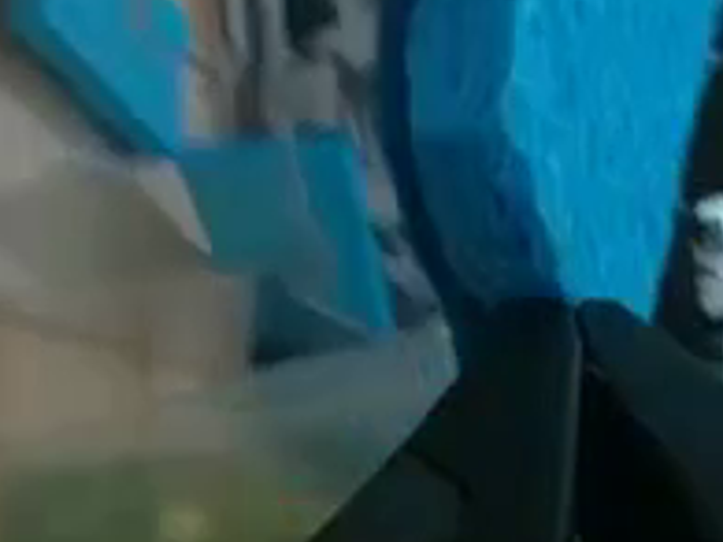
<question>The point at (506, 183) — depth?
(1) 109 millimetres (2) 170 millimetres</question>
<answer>(1) 109 millimetres</answer>
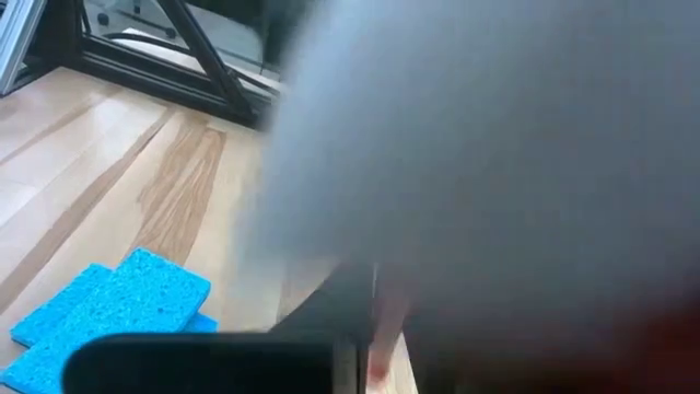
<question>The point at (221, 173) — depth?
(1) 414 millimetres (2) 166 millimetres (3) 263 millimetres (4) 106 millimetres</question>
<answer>(1) 414 millimetres</answer>
